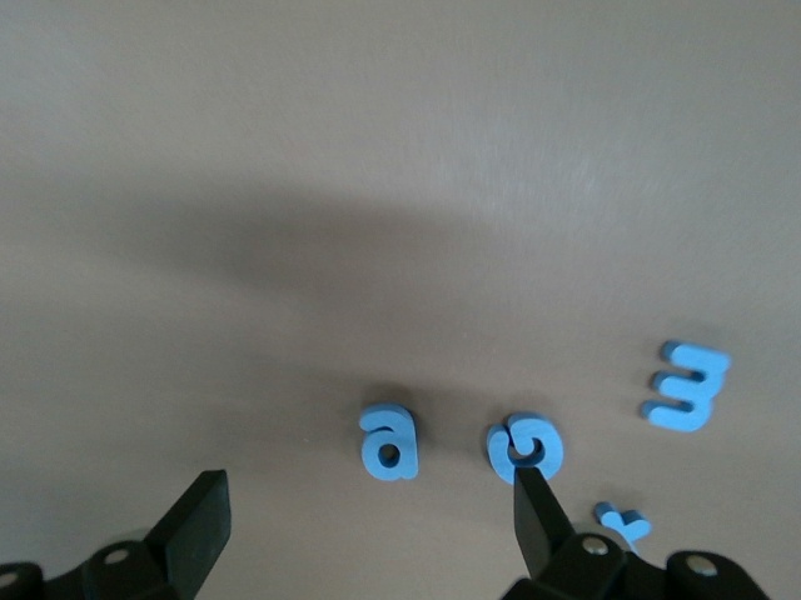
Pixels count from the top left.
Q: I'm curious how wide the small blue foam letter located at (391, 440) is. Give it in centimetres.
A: 2.2 centimetres
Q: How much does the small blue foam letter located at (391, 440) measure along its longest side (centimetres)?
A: 3.5 centimetres
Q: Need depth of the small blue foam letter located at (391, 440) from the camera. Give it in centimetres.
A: 20.5 centimetres
